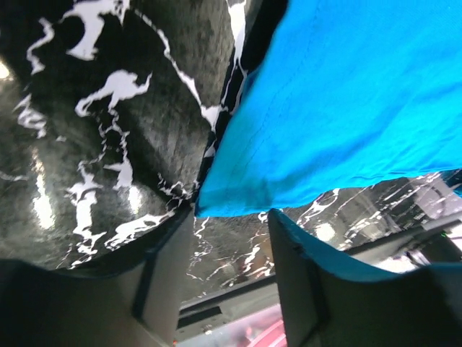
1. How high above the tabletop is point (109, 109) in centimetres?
0.0 cm
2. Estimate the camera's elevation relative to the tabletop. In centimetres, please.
7.9 cm
